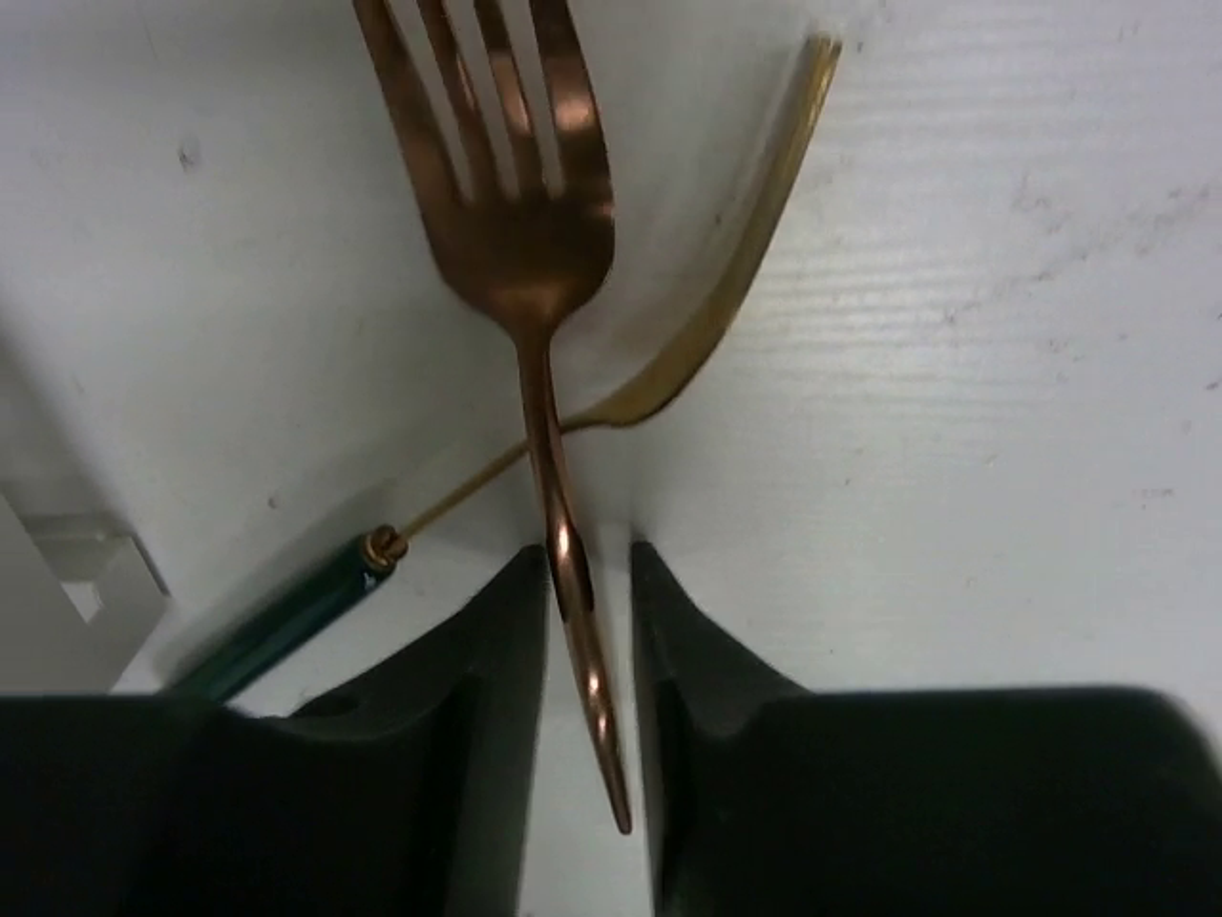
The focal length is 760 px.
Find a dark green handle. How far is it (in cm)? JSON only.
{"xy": [281, 625], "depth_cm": 15.1}
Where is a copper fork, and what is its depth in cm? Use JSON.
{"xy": [524, 253], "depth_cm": 10.9}
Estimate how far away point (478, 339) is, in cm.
12.1
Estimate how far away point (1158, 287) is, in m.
0.11
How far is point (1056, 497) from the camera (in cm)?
13.7
